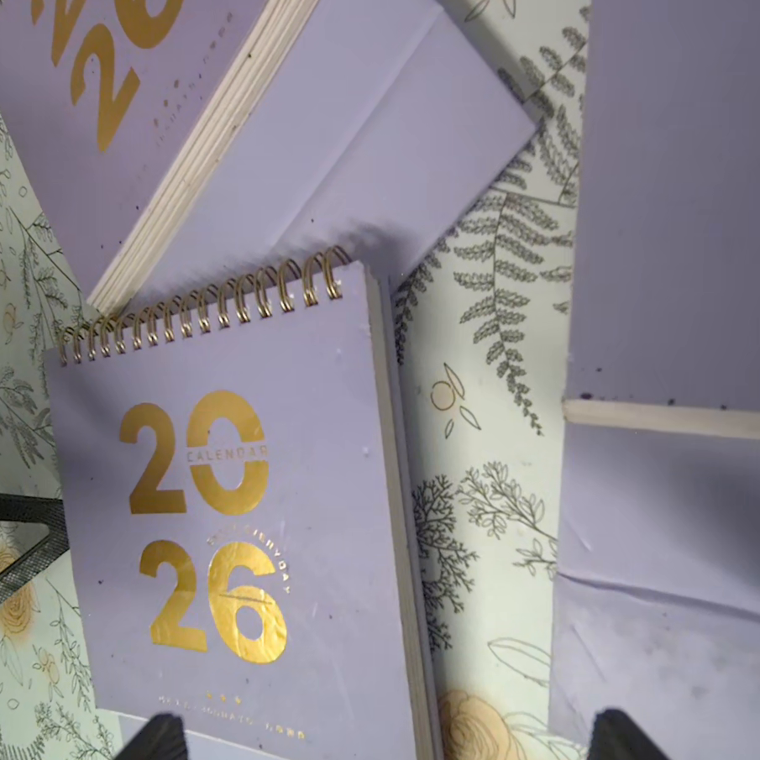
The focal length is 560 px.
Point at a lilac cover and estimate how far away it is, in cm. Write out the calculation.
Location: (297, 360)
Endpoints: (212, 311), (258, 749)
Apparent size = √((258 - 212)² + (749 - 311)²) = 440 px
True size ≈ 13.3 cm
Distance from the camera = focal length × true size / apparent size = 560 × 13.3 / 440 = 16.9 cm
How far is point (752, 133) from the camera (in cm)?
10.4
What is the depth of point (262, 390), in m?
0.17
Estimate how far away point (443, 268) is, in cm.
15.1
